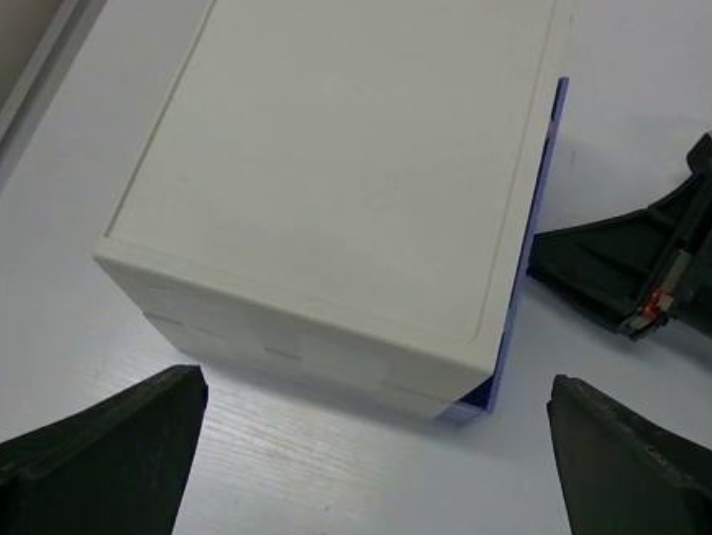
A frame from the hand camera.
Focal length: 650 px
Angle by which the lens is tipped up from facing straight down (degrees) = 21
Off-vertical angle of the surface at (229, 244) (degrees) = 89
